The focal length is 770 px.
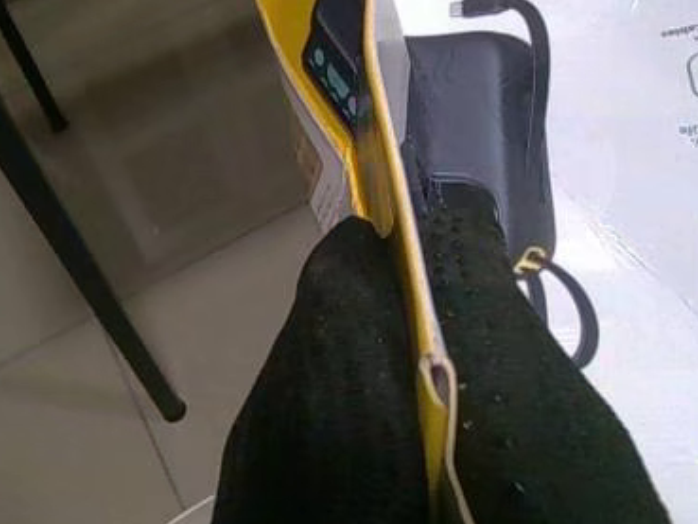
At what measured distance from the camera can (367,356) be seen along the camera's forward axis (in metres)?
0.067

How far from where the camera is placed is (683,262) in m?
0.114

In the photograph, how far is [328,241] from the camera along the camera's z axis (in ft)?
0.299

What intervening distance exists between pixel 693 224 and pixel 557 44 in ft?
0.128

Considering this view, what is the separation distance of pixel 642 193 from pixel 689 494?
0.152 ft

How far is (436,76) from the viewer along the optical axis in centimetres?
12.3

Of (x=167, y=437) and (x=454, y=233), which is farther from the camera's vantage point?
(x=167, y=437)

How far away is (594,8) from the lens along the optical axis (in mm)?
135

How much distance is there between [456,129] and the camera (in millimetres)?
117

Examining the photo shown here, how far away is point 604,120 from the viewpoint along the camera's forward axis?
127mm

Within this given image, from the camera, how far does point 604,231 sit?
118 millimetres

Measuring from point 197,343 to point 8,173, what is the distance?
15.09 inches

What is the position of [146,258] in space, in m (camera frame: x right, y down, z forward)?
(-0.267, -0.006, 1.012)

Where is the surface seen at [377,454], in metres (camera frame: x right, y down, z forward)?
(0.002, 0.015, 0.062)

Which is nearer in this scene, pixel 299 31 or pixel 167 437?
pixel 299 31

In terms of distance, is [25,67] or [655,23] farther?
[25,67]

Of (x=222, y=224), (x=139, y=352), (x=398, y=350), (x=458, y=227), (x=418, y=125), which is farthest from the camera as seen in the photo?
(x=222, y=224)

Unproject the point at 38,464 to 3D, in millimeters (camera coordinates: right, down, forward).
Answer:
(-347, 225, 870)

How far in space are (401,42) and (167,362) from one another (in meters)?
0.847

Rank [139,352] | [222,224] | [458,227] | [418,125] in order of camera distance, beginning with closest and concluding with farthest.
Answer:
[458,227], [418,125], [139,352], [222,224]

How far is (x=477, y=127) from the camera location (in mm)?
118

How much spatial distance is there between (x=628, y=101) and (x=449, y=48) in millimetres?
31
